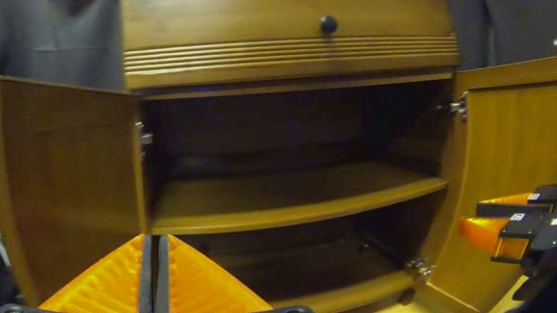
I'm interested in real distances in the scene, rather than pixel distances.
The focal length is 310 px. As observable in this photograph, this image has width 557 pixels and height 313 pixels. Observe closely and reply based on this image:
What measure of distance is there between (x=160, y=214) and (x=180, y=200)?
77mm

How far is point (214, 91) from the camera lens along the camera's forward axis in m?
0.38

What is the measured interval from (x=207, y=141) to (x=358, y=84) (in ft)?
1.43

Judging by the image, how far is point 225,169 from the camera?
30.44 inches

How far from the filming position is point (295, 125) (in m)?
0.78

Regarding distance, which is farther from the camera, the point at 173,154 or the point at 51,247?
the point at 173,154

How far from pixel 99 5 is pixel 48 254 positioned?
0.80m

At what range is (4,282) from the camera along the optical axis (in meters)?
0.53

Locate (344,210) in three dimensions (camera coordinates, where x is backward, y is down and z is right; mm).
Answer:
(-477, 97, 108)

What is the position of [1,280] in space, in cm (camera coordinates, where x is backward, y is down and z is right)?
(-51.8, 44.5, -65.3)

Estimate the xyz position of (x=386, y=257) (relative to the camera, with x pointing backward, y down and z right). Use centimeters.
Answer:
(-77.7, 31.8, 32.0)

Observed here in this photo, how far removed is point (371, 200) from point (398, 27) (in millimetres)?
311

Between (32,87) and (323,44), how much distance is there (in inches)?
14.72

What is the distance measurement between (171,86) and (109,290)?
0.33m

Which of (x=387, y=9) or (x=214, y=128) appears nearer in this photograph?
(x=387, y=9)

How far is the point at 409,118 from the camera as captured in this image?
0.64m

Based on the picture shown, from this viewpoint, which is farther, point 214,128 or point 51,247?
point 214,128

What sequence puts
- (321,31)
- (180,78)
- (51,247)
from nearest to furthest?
(51,247) → (180,78) → (321,31)

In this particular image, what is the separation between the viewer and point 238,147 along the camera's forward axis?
77.0cm

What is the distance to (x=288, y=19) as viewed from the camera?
1.289 feet

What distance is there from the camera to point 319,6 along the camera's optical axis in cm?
40.3

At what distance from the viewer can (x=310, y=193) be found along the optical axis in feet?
1.88

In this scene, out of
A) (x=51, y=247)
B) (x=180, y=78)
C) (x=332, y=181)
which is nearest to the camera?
(x=51, y=247)
